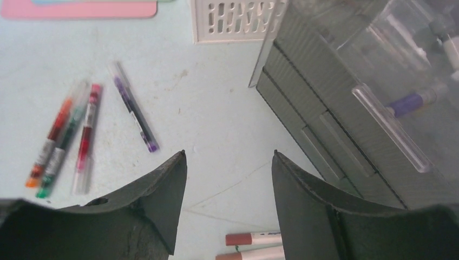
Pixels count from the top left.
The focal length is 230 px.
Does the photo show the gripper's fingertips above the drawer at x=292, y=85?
No.
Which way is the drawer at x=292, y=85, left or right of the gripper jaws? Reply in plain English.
The lateral correction needed for the drawer at x=292, y=85 is to the right.
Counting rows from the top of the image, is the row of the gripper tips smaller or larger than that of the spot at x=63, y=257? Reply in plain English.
The row number is smaller for the gripper tips.
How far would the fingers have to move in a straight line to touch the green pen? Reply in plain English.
Distance from the fingertips to the green pen: 24.5 centimeters.
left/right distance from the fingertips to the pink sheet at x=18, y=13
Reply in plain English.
Relative to the jaws, the side-to-side position of the pink sheet is 30.5 centimeters left.
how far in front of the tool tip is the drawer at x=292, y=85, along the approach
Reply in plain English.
The axial distance from the jaws to the drawer at x=292, y=85 is 10.6 centimeters.
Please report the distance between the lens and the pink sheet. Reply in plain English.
The estimated depth of the pink sheet from the camera is 33.4 centimeters.
